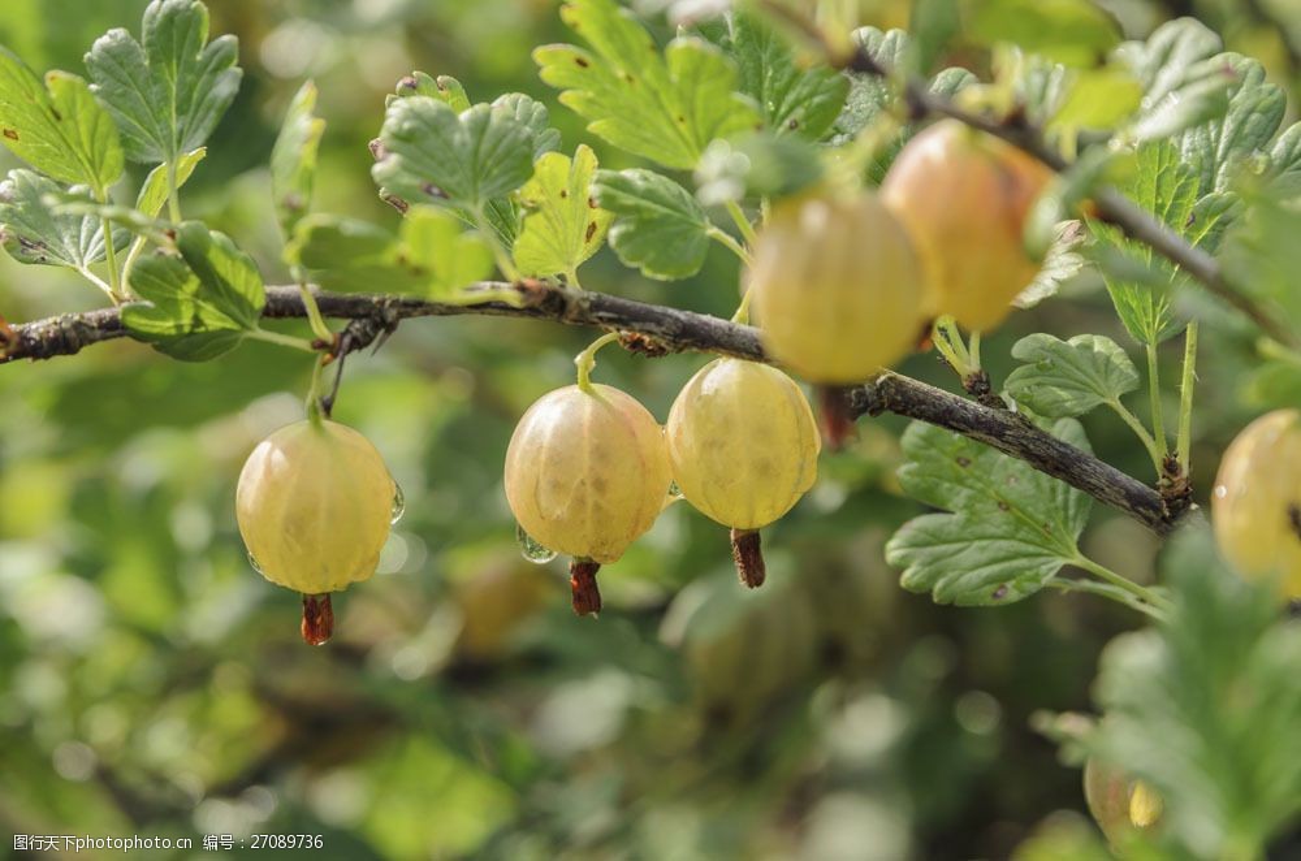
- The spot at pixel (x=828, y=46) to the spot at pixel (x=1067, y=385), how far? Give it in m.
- They're about 0.070 m apart.
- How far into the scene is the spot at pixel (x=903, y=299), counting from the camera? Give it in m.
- Maybe 0.205 m.
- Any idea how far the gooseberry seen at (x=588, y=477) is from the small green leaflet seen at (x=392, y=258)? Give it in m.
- 0.036 m or so.
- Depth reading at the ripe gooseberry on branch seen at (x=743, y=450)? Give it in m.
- 0.249 m.
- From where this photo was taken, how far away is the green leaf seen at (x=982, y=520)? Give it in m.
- 0.282 m from the camera.
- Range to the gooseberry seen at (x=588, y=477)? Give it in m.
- Roughly 0.251 m from the viewpoint.
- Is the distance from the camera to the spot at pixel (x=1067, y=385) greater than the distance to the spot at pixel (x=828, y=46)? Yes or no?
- yes
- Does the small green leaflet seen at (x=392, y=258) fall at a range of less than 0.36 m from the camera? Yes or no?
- yes
